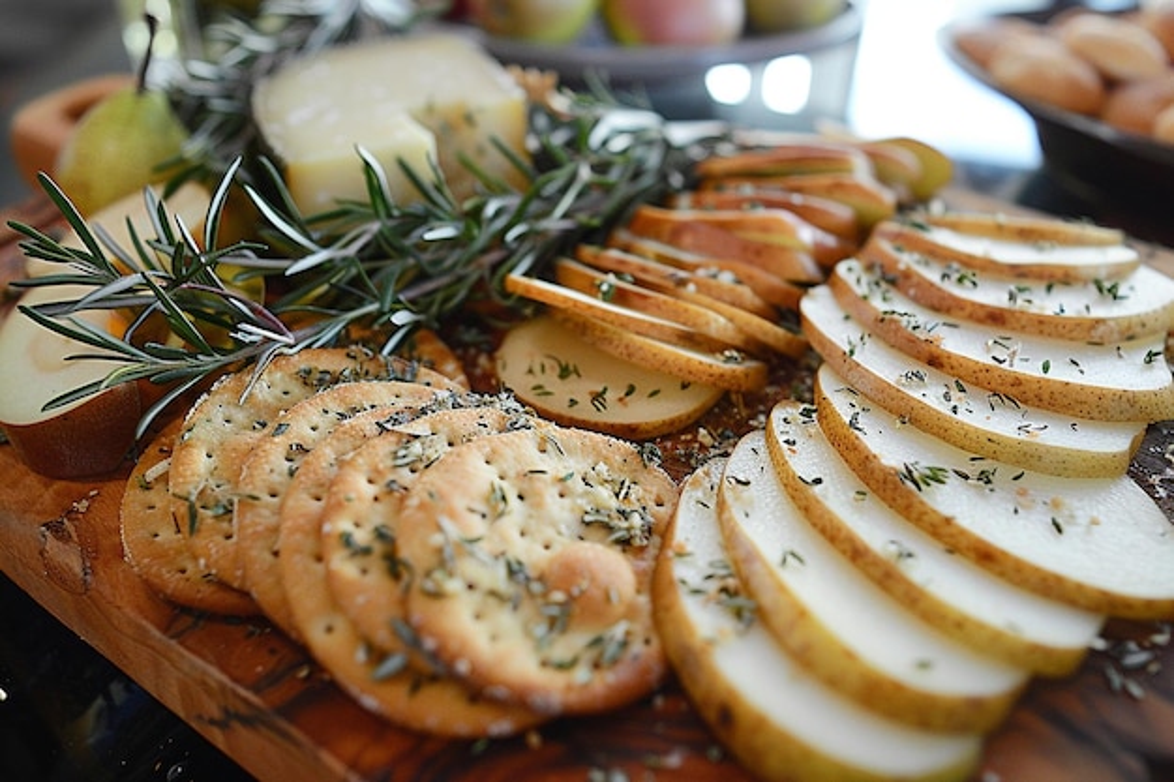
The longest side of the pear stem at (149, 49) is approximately 2.3 cm.
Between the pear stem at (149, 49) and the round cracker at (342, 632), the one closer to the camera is the round cracker.
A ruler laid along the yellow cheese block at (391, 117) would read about 8.1 cm.
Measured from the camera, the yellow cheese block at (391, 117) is 43.8 cm away.
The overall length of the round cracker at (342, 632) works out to 6.2 cm.
